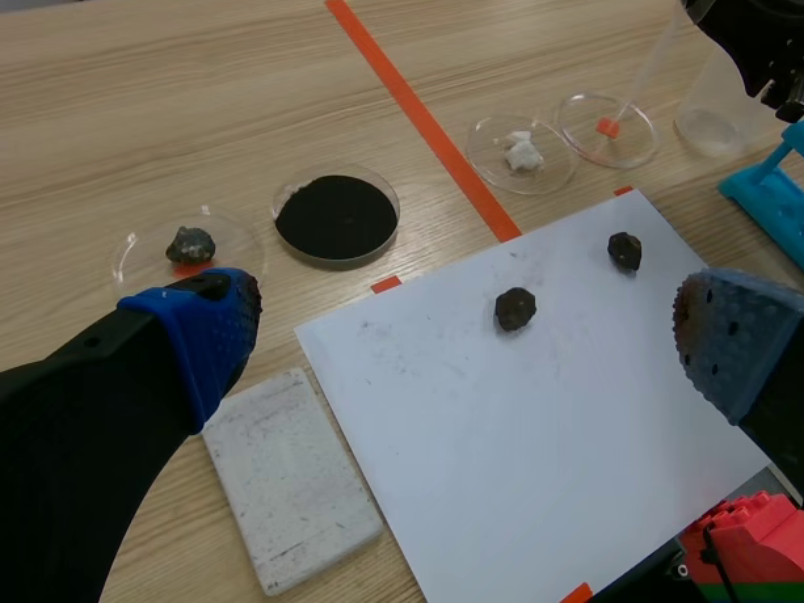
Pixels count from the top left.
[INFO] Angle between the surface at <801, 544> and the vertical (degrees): 61
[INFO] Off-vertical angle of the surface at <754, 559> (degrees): 10
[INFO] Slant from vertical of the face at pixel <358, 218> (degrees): 88
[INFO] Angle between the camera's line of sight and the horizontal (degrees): 59
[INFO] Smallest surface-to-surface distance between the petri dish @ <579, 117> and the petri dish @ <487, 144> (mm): 9
